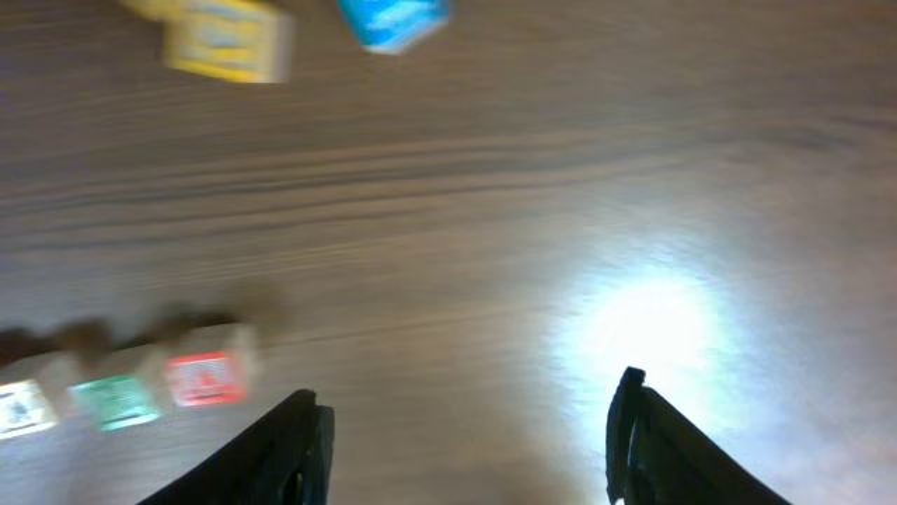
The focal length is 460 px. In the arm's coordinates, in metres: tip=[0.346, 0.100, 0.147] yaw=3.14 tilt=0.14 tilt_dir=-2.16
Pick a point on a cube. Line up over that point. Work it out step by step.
Cube: at (213, 358)
Where the gripper would land: (423, 226)
Gap right in the picture ≈ -0.109 m
Gap up in the picture ≈ -0.062 m
Picture right, in the arm's axes = (cos(yaw), sin(yaw)) = (cos(3.14), sin(3.14)) = (-1.000, 0.002)
Picture up, in the arm's axes = (-sin(yaw), cos(yaw)) = (-0.002, -1.000)
Move = gap right × picture right + gap up × picture up = -0.109 × (-1.000, 0.002) + (-0.062) × (-0.002, -1.000) = (0.109, 0.062) m
Goal = tip + move = (0.346, 0.100) + (0.109, 0.062) = (0.455, 0.162) m
Length of the move = √(0.109² + 0.062²) = 0.125 m
Lined up before the move (within 0.02 m)? 0.125 ≥ 0.02, so no
